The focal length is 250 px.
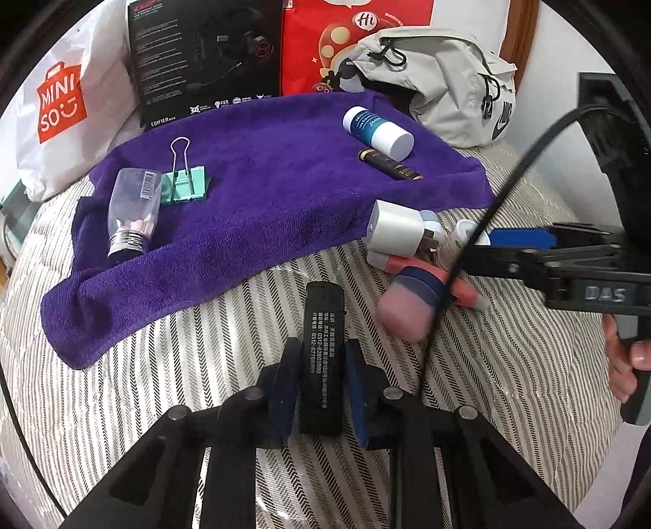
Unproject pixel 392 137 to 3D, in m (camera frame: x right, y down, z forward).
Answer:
(0.066, -0.135, 0.199)

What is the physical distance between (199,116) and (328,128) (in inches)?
5.94

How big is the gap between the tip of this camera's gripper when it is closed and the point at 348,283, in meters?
0.043

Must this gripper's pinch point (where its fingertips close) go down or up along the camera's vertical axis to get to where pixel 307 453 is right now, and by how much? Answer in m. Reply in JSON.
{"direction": "down", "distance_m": 0.046}

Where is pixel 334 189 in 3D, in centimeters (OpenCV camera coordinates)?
(1.0, -7.4, 19.0)

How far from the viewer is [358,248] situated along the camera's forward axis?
0.543ft

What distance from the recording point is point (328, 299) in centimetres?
13.1

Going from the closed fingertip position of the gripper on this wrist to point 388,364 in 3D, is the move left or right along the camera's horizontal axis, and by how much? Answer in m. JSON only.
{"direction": "right", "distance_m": 0.036}

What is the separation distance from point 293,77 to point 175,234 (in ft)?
0.933

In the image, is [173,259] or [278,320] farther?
[278,320]

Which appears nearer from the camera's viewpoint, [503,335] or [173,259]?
[173,259]

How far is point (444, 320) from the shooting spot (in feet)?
0.460

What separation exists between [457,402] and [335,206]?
131 millimetres

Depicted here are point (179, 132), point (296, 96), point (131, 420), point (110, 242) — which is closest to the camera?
point (131, 420)

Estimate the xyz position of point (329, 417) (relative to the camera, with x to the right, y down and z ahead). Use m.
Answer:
(0.003, 0.061, 0.102)

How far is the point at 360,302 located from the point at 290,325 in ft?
0.140

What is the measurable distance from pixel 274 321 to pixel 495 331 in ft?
0.475

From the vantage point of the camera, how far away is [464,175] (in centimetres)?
16.9

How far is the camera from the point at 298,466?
0.308 feet

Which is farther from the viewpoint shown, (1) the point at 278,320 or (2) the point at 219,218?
(2) the point at 219,218

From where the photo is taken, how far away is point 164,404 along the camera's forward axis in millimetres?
102

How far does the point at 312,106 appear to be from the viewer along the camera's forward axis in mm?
254

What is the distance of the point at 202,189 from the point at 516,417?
27.8cm

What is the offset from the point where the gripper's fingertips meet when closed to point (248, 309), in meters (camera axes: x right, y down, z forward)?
(-0.041, -0.020, 0.007)

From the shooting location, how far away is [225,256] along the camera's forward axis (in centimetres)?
12.4

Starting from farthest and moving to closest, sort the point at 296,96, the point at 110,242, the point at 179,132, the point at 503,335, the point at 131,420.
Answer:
the point at 296,96 → the point at 179,132 → the point at 503,335 → the point at 110,242 → the point at 131,420

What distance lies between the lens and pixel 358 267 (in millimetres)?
158
